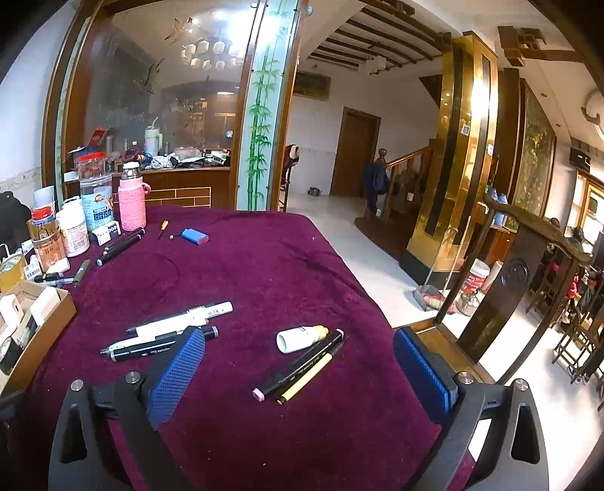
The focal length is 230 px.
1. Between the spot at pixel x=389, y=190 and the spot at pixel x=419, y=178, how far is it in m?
0.65 m
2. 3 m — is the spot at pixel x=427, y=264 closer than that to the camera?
yes
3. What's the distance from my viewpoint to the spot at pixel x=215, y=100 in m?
1.08 m
